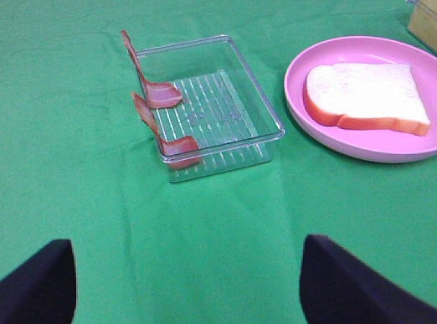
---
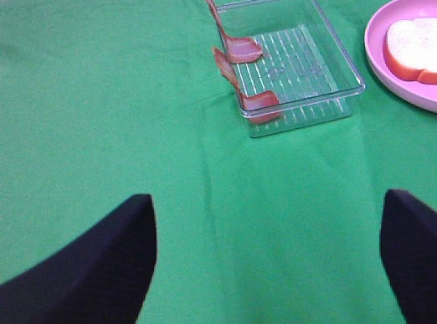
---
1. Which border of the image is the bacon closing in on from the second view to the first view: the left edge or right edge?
left edge
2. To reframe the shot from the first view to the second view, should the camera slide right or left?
left
